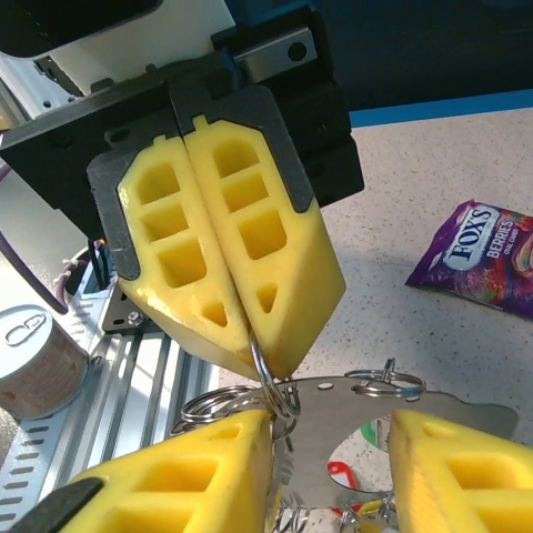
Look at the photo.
To line up sideways with the can at (24, 363), should the gripper move to the left or to the right? Format: JSON
Answer: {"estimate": "left"}
Is it true that advancing the gripper 40 centimetres would make its fingertips undershoot the can at (24, 363)? Format: JSON
Answer: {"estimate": false}
